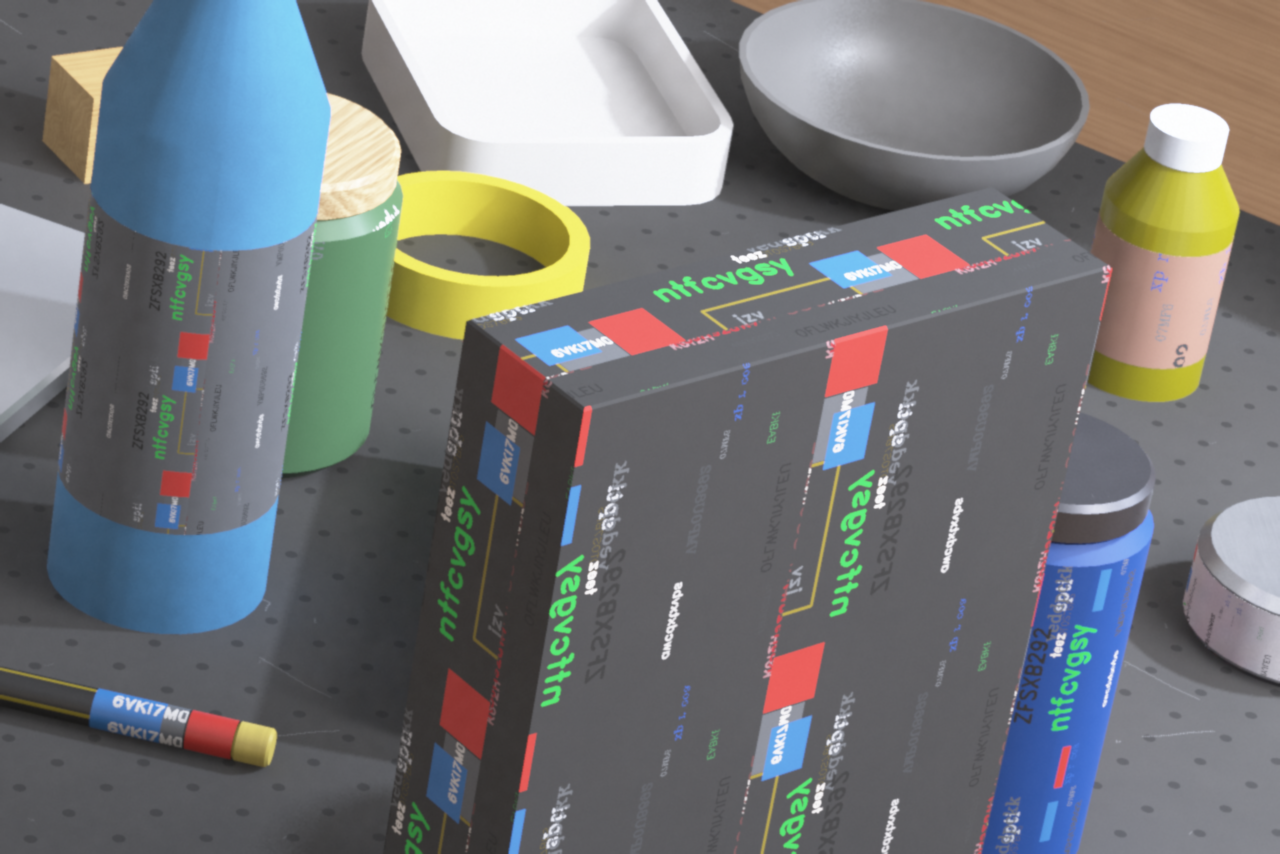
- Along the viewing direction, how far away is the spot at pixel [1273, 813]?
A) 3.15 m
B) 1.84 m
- B) 1.84 m
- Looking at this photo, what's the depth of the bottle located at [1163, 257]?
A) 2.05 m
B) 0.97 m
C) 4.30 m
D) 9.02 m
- A) 2.05 m
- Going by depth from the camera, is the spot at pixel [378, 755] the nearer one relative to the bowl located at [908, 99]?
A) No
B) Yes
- B) Yes
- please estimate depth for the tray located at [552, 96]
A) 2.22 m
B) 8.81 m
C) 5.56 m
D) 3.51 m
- A) 2.22 m
